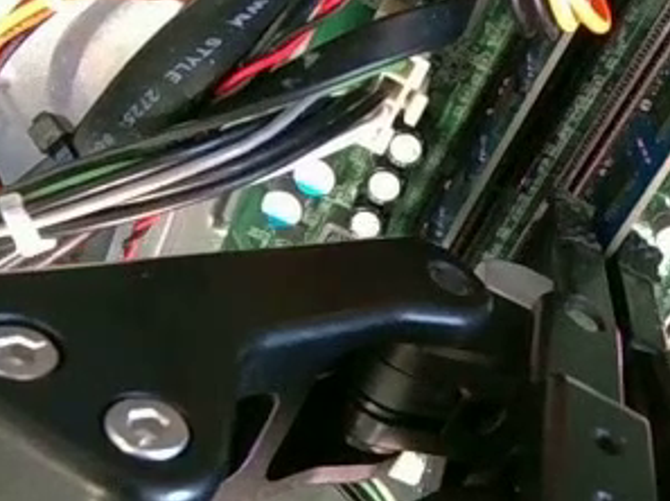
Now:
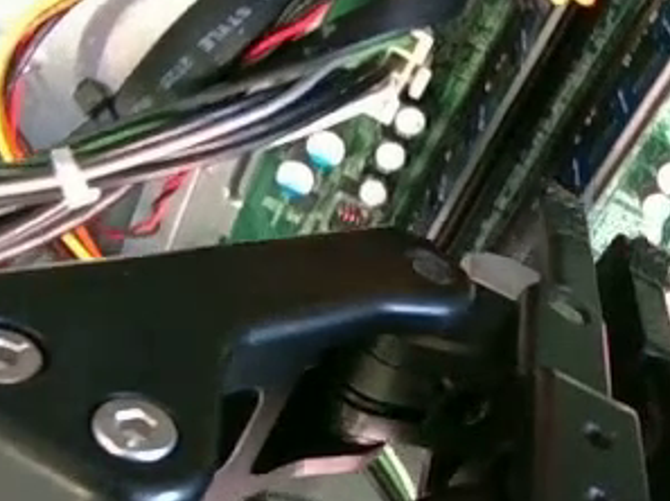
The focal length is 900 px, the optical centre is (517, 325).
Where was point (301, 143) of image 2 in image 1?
[284, 176]
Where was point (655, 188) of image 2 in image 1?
[669, 219]
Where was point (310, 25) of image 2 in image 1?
[291, 54]
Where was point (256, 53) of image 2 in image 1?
[230, 85]
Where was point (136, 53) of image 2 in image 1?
[112, 71]
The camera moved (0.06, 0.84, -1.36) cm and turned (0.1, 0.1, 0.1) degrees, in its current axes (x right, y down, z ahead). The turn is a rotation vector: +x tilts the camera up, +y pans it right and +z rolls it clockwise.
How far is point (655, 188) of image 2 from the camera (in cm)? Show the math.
Same point in image 1: (669, 219)
Lens distortion: small
With the camera's turn undone = (669, 219) rotated by (-0.1, -0.1, -0.1) degrees = (667, 220)
Shift in y = 220 - 188 = 32 px
Pixels from centre = 220 - 325 = -105 px
Depth = (focal length × move down - pixels from centre × move ahead) / shift = (900 × 0.84 - (-105) × (-1.36)) / 32 = (756 - 142.8) / 32 = 613.2 / 32 = 19.2 cm
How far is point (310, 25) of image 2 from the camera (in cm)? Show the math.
Same point in image 1: (291, 54)
Lens distortion: small
With the camera's turn undone = (291, 54) rotated by (-0.1, -0.1, -0.1) degrees = (289, 56)
Shift in y = 56 - 25 = 31 px
Pixels from centre = 56 - 325 = -269 px
Depth = (focal length × move down - pixels from centre × move ahead) / shift = (900 × 0.84 - (-269) × (-1.36)) / 31 = (756 - 365.84) / 31 = 390.16 / 31 = 12.6 cm
